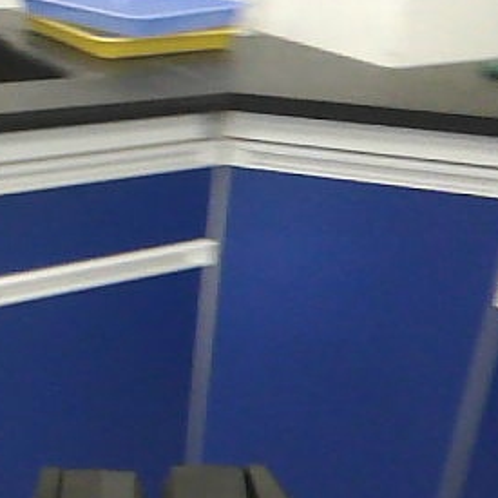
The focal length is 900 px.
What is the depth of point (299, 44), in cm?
142.8
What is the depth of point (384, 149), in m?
1.14
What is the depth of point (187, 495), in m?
0.11
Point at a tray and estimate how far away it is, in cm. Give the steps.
Location: (98, 44)
Endpoints: (50, 36), (229, 46)
Span in the image = sqrt((229 - 50)**2 + (46 - 36)**2) = 179 px
Physical span ~ 27.7 cm
Depth = focal length * physical span / span in the image = 900 * 27.7 / 179 = 139.3 cm
